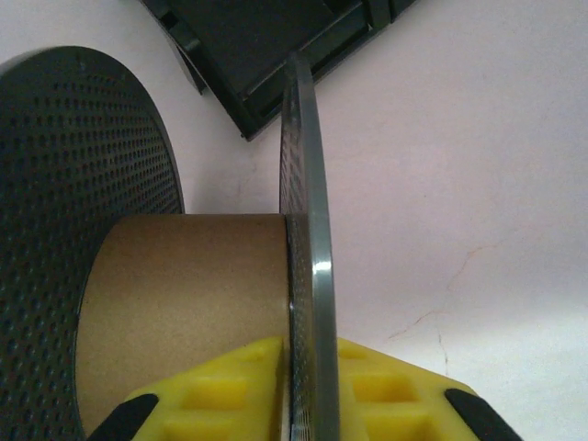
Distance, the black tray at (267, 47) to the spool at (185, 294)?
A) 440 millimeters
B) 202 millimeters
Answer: B
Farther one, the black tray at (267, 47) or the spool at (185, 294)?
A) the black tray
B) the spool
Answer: A
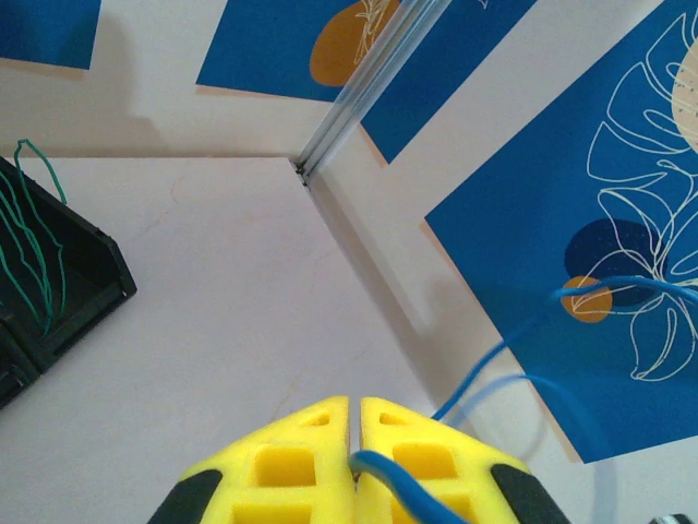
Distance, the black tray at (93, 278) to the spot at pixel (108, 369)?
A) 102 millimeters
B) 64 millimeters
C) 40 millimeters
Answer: A
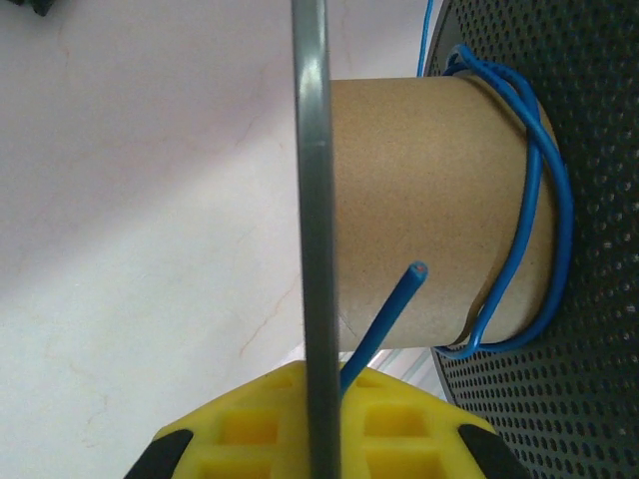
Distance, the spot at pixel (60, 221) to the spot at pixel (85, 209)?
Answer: 19 millimeters
